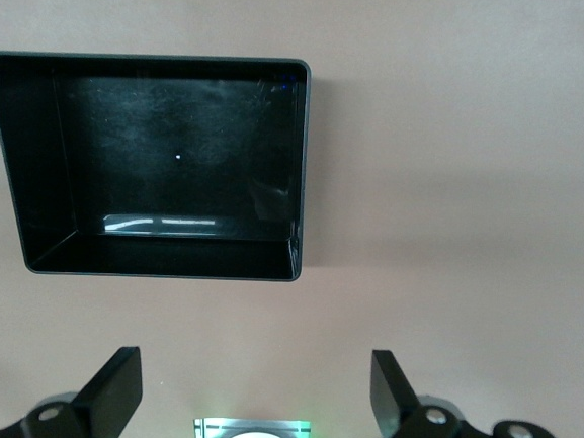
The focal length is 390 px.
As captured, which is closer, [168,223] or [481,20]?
[481,20]

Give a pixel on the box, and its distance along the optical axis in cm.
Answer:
(302, 165), 42.3 cm

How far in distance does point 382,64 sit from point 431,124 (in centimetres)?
9.9

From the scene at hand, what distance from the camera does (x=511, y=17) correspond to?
45.7cm

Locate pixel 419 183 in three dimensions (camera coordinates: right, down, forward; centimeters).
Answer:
(16.9, -4.7, 52.1)

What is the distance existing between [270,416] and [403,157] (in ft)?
1.54

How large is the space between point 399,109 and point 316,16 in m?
0.15

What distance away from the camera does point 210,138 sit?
500mm

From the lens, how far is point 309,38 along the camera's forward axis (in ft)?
1.52

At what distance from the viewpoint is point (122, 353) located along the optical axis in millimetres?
141

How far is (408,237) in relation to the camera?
0.55 m

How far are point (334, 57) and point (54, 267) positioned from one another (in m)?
0.41

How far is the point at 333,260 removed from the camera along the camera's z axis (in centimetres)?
55.8

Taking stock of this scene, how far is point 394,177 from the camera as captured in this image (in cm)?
51.9

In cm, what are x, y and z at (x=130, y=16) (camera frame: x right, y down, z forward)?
(-19.1, -23.9, 45.5)

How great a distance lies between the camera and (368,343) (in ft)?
1.98

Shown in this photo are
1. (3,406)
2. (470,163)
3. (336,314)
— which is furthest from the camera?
(3,406)

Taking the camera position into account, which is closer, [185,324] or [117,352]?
[117,352]
